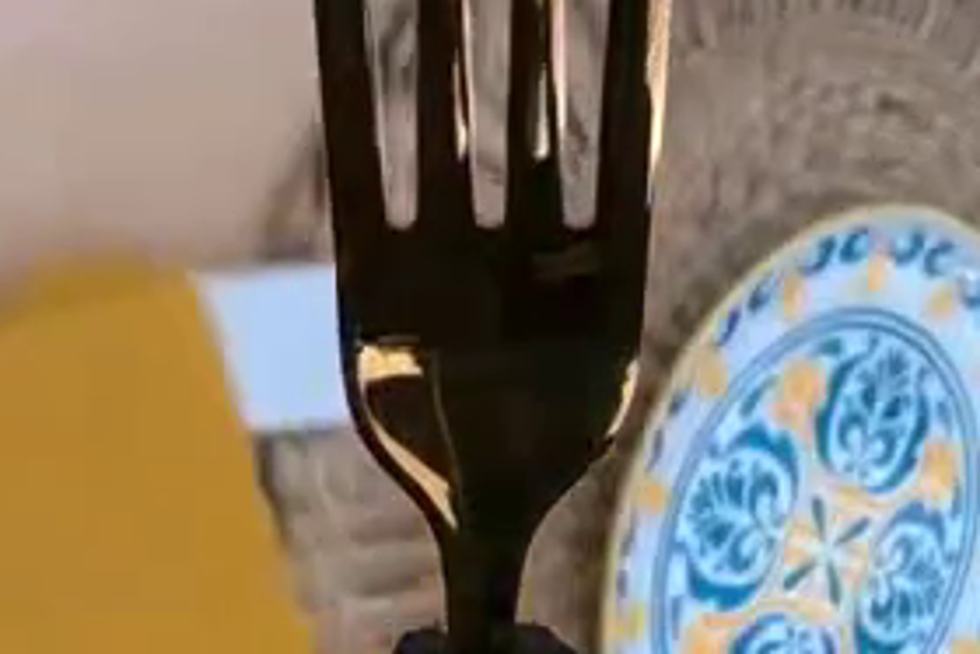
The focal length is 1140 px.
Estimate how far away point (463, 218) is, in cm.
10.1
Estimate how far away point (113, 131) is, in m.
0.230
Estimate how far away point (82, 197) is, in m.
0.229
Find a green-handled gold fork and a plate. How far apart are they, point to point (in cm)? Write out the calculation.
Green-handled gold fork: pixel (491, 313), depth ≈ 10.1 cm
Plate: pixel (841, 491), depth ≈ 34.8 cm
Difference in the image plane ≈ 13.5 cm
Depth difference = 34.8 - 10.1 = 24.7 cm
Distance = √(difference in the image plane² + depth difference²) = √(13.5² + 24.7²) = 28.1 cm
